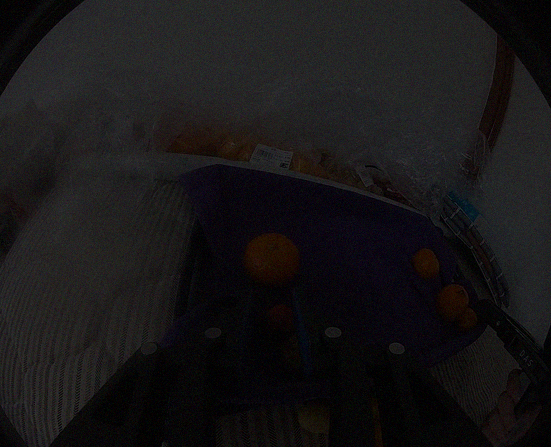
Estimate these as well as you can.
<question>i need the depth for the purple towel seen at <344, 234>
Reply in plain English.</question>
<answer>Maybe 23.1 cm.</answer>
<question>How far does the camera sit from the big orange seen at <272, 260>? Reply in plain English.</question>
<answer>The big orange seen at <272, 260> sits about 14.4 cm away.</answer>
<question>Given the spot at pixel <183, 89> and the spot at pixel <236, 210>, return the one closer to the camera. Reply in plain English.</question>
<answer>the spot at pixel <236, 210></answer>
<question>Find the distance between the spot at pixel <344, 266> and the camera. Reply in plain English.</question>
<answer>Depth: 19.5 cm.</answer>
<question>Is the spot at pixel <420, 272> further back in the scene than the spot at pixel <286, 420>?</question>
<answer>Yes</answer>
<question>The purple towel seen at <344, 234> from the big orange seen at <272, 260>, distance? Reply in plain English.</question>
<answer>Around 12.1 cm, point to point.</answer>
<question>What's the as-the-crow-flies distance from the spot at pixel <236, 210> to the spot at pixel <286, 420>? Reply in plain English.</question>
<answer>They're about 18.1 cm apart.</answer>
